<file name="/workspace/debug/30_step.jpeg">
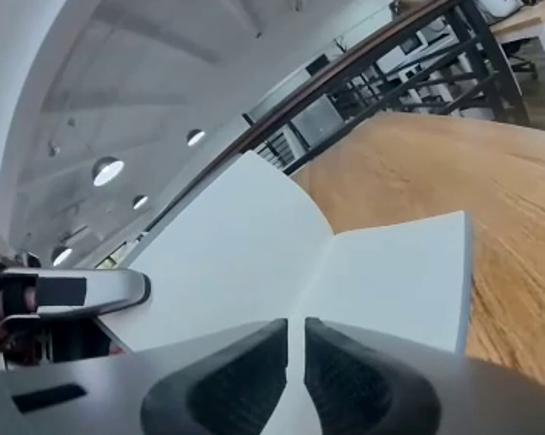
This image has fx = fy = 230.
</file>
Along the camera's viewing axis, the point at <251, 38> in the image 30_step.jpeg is four hundred sixty-five centimetres out.
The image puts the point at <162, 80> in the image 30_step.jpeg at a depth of four hundred twenty-three centimetres.
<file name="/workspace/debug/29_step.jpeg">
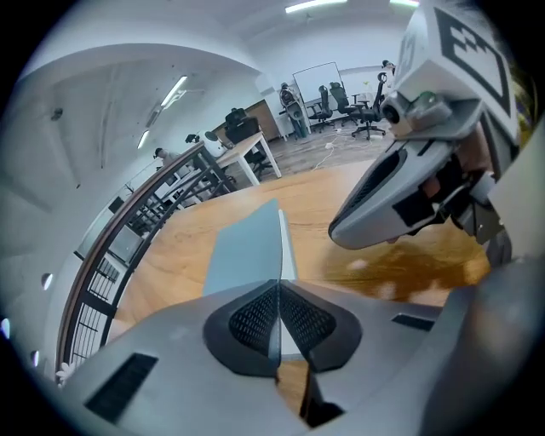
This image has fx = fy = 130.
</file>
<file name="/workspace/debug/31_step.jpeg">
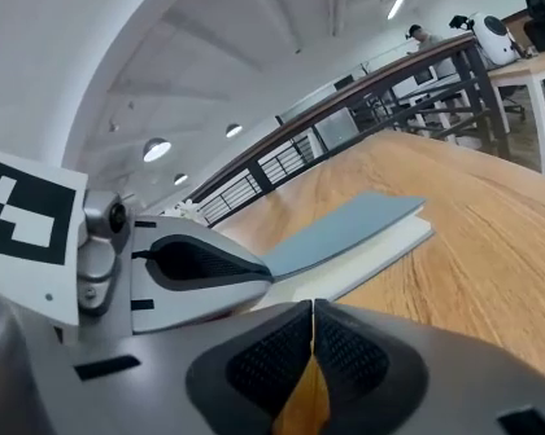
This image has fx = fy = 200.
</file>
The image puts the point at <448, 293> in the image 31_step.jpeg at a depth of nine centimetres.
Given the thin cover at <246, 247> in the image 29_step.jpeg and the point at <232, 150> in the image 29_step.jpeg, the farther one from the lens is the point at <232, 150> in the image 29_step.jpeg.
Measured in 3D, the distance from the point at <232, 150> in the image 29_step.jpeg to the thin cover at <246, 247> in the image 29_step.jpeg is one hundred fifty-four centimetres.
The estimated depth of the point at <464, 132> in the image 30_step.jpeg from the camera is twenty-four centimetres.
